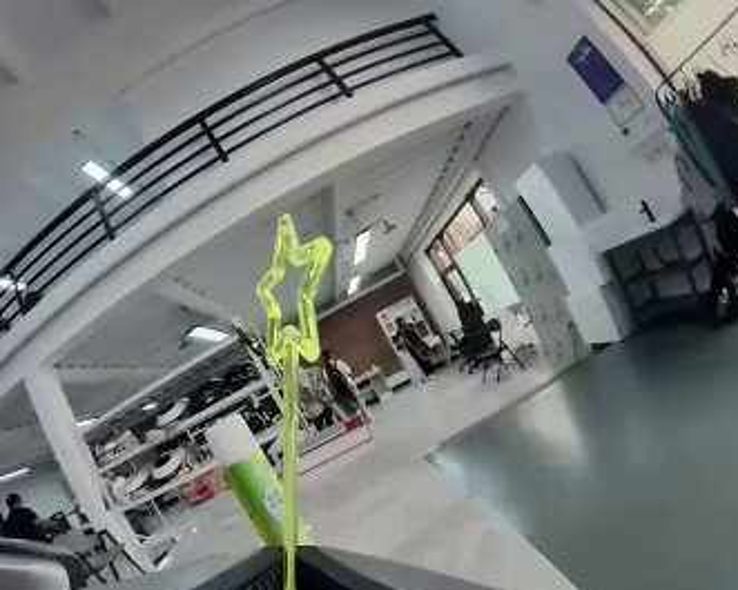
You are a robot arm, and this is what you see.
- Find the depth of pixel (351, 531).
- 42 cm.
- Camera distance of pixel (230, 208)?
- 262 cm.
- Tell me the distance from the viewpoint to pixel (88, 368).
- 340 cm.
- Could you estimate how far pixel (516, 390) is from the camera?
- 353 cm.
